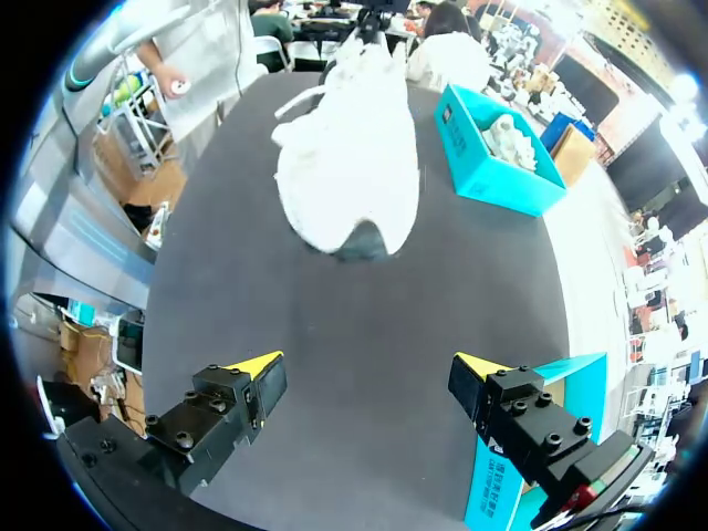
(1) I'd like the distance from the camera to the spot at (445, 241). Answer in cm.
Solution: 44.8 cm
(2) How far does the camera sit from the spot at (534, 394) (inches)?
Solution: 2.5 in
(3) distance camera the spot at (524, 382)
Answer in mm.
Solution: 66 mm
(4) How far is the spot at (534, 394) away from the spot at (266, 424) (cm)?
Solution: 37.0 cm
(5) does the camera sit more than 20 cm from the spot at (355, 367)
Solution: yes
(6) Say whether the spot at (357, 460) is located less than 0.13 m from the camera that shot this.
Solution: no
